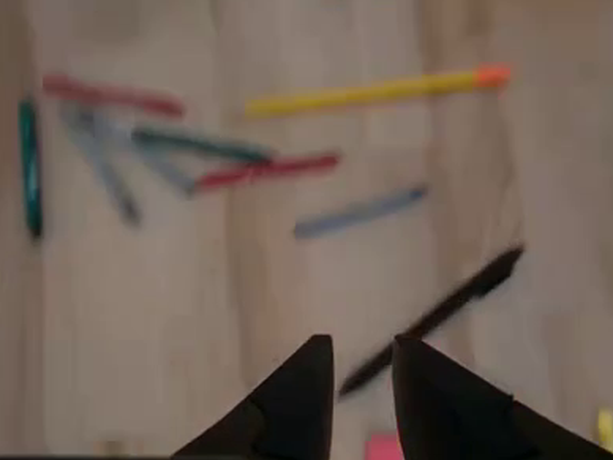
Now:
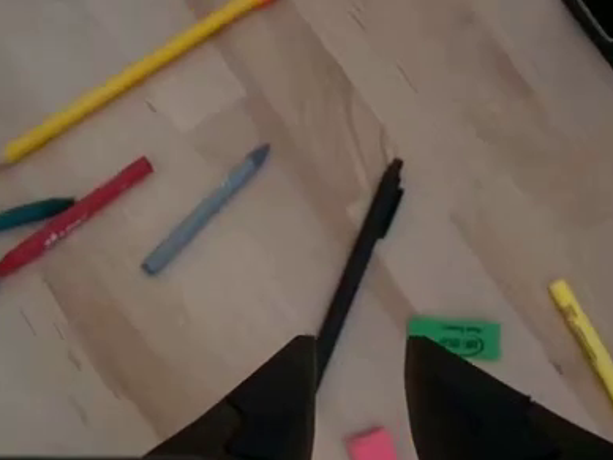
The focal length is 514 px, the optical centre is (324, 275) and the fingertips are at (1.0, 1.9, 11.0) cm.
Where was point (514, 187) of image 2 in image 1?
[608, 317]
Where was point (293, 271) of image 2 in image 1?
[396, 288]
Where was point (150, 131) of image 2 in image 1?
[350, 137]
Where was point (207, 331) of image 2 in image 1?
[314, 298]
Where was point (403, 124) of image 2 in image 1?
[541, 226]
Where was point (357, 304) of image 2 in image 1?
[431, 338]
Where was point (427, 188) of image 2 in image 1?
[533, 281]
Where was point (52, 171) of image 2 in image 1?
[269, 133]
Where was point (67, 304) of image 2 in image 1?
[231, 230]
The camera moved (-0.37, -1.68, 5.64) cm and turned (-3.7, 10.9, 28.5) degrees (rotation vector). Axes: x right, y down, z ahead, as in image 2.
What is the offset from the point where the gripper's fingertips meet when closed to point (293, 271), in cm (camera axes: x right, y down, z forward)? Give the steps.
In image 1: (396, 288)
Lens distortion: small
Without the rotation = (396, 288) rotated by (3.7, -10.9, -28.5) degrees = (291, 244)
Shift in y = 244 - 271 = -27 px
Pixels from centre = 244 - 275 = -31 px
Depth = (focal length * move down - pixels from centre * move ahead) / shift = (514 * (-1.68) - (-31) * 5.64) / (-27) = (-863.52 - (-174.84)) / (-27) = -688.68 / (-27) = 25.5 cm
Right of the camera = (x - centre x) * depth / focal length = (293 - 324) * 25.5 / 514 = -1.5 cm
Down from the camera = (y - centre y) * depth / focal length = (271 - 275) * 25.5 / 514 = -0.2 cm
From the fingertips = (right, down, depth) - fingertips = (-1.5, -0.2, 25.5) - (1.0, 1.9, 11.0) = (-2.5, -2.1, 14.5) cm
Between the fingers? no
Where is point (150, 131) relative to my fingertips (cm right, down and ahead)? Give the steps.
In image 1: (350, 137)
Lens distortion: small
Without the rotation = (350, 137) rotated by (3.7, -10.9, -28.5) degrees = (175, 128)
Shift in x = 175 - 150 = 25 px
Pixels from centre = 175 - 324 = -149 px
Depth = (focal length * move right - pixels from centre * move ahead) / shift = (514 * (-0.37) - (-149) * 5.64) / 25 = (-190.18 - (-840.36)) / 25 = 650.18 / 25 = 26.0 cm
Right of the camera = (x - centre x) * depth / focal length = (150 - 324) * 26.0 / 514 = -8.8 cm
Down from the camera = (y - centre y) * depth / focal length = (131 - 275) * 26.0 / 514 = -7.3 cm
From the fingertips = (right, down, depth) - fingertips = (-8.8, -7.3, 26.0) - (1.0, 1.9, 11.0) = (-9.8, -9.2, 15.0) cm
Between the fingers? no
